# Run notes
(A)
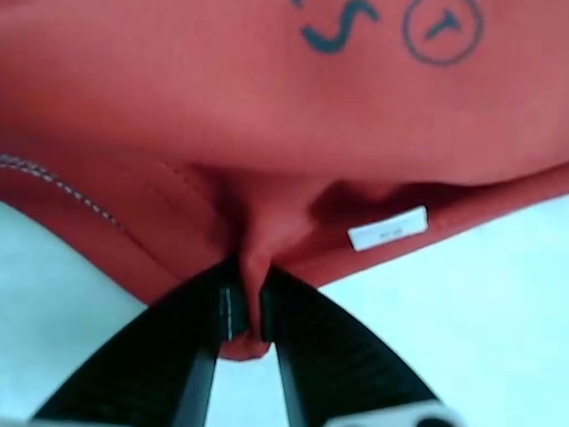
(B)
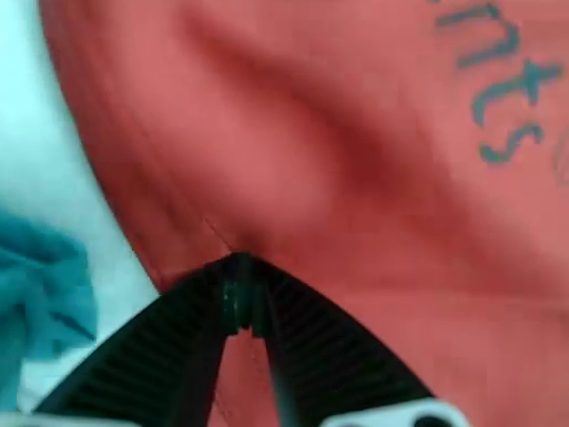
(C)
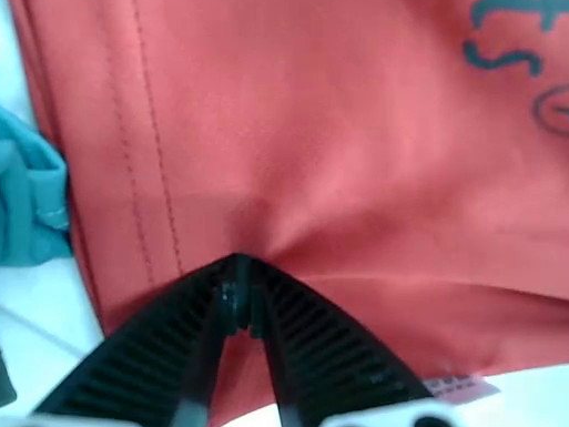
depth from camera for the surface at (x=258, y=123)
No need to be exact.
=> approx. 11 cm
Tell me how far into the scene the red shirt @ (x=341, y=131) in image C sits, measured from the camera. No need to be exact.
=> approx. 12 cm
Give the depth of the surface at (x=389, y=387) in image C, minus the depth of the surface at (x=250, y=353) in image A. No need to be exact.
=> -4 cm
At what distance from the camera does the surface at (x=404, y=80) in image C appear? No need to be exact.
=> approx. 11 cm
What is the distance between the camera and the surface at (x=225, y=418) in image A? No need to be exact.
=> approx. 14 cm
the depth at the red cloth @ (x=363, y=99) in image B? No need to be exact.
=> approx. 12 cm
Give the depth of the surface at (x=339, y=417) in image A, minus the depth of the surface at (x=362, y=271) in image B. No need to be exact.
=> -6 cm
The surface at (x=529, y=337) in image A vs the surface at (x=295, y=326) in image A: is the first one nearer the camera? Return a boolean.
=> false
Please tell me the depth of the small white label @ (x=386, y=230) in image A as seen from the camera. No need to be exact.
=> approx. 12 cm
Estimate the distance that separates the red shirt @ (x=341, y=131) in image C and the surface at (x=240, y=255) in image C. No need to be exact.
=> approx. 4 cm
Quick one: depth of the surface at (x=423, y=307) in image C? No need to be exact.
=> approx. 14 cm
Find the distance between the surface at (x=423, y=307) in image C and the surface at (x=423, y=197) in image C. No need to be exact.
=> approx. 3 cm
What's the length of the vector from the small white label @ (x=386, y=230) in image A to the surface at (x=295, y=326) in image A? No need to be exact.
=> approx. 4 cm
